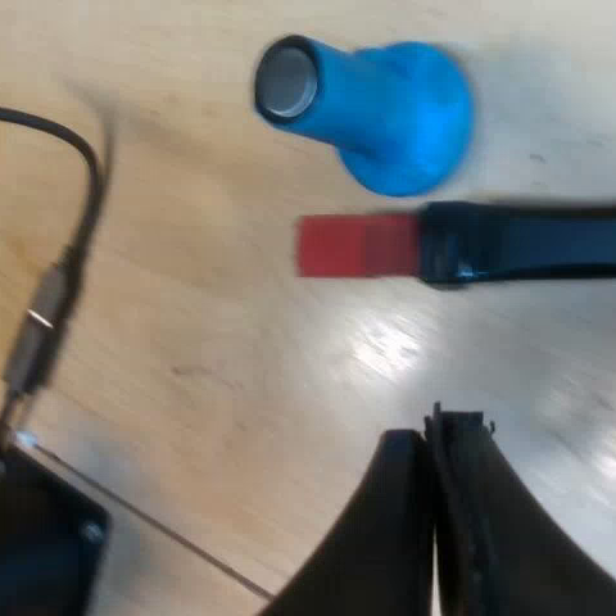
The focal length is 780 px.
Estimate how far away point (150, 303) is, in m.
0.34
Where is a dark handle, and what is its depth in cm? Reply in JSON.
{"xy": [535, 241], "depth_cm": 23.7}
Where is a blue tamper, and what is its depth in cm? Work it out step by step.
Pixel: (376, 116)
Edge pixels: (359, 182), (367, 47)
Apparent span = √((367 - 359)² + (182 - 47)²) = 135 px
Actual span ≈ 4.3 cm
Depth = focal length × actual span / apparent span = 780 × 4.3 / 135 = 24.8 cm
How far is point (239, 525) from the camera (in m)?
0.32
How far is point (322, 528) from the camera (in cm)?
29.9
